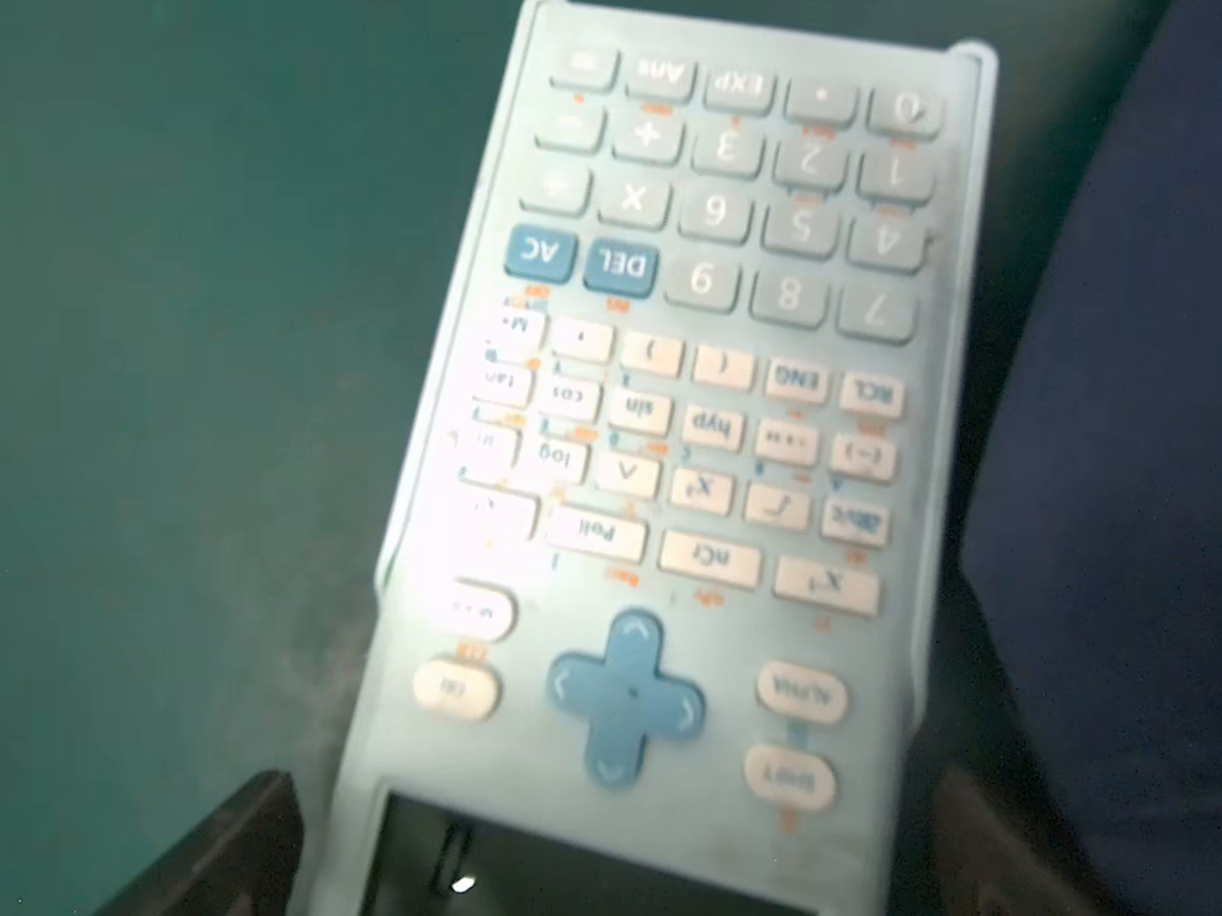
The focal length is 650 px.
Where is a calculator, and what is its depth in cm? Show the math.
Position in the image: (658, 380)
Edge pixels: (393, 498), (933, 589)
Apparent size = √((933 - 393)² + (589 - 498)²) = 548 px
True size ≈ 8.2 cm
Distance from the camera = focal length · true size / apparent size = 650 · 8.2 / 548 = 9.7 cm
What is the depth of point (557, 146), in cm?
11.1
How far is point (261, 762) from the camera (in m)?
0.111
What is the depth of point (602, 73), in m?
0.113
